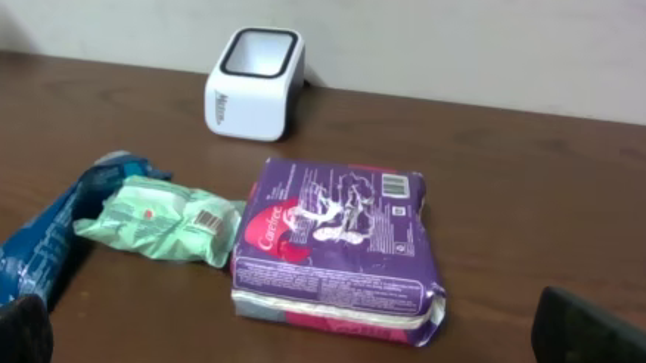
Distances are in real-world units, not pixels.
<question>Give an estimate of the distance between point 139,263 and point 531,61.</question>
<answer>46.1 centimeters</answer>
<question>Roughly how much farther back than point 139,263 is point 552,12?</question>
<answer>17.5 centimeters</answer>
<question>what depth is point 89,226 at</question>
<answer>32.5 centimeters</answer>
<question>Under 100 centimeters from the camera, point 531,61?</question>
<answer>yes</answer>
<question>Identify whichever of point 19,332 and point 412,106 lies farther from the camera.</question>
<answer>point 412,106</answer>
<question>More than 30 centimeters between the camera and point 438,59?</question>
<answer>yes</answer>
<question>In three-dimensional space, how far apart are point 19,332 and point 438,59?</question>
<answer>55.1 centimeters</answer>
